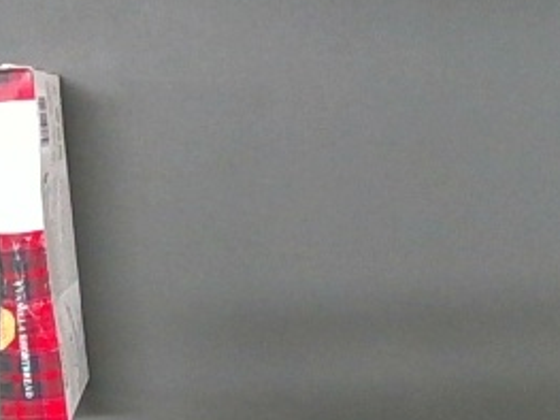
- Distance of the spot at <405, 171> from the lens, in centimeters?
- 54.0 centimeters.
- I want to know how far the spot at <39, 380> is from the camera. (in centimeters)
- 46.9 centimeters.
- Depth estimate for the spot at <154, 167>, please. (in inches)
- 20.5 inches.
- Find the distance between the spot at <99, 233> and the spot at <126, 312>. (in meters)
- 0.056 meters.
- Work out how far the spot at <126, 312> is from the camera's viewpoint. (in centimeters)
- 53.5 centimeters.
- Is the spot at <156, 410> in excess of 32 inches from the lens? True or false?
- False.
